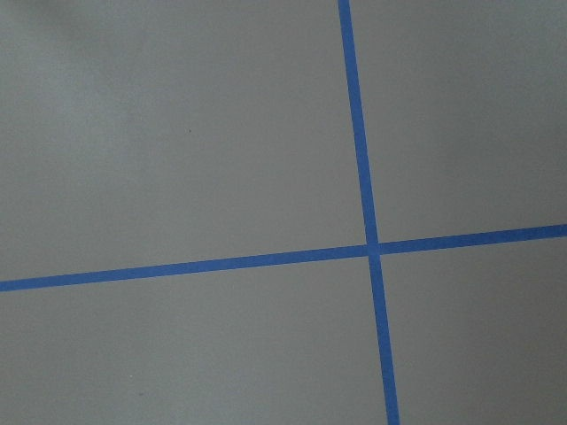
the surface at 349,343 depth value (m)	0.353
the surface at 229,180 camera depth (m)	0.376
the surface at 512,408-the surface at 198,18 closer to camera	surface at 512,408
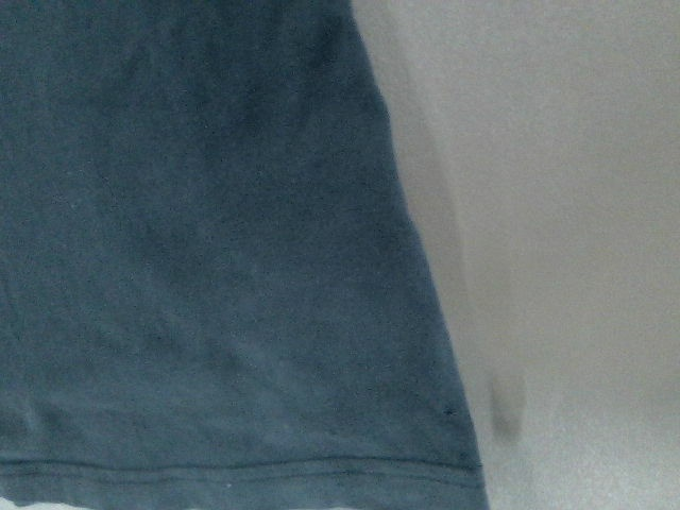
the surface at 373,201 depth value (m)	0.151
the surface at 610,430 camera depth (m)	0.155
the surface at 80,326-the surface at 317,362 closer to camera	surface at 317,362
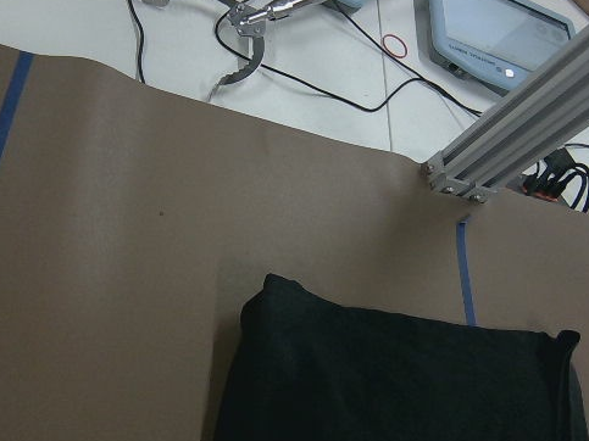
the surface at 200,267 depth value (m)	0.412
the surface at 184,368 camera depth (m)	0.375
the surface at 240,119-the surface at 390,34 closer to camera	surface at 240,119
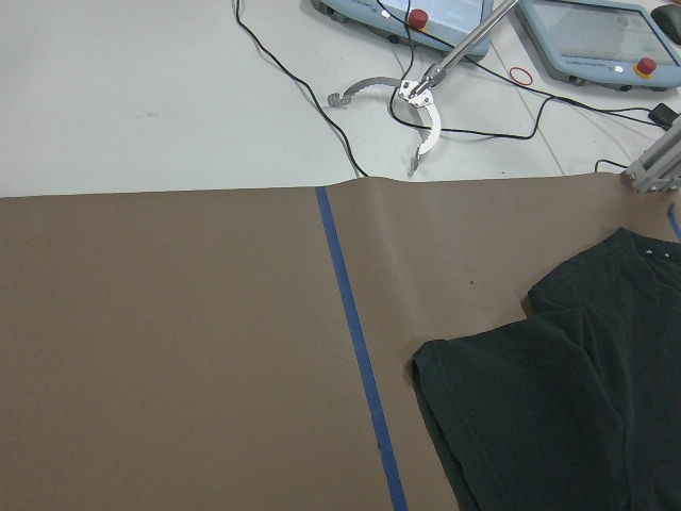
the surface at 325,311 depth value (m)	0.401
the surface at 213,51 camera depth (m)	0.683
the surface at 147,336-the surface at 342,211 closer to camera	surface at 147,336
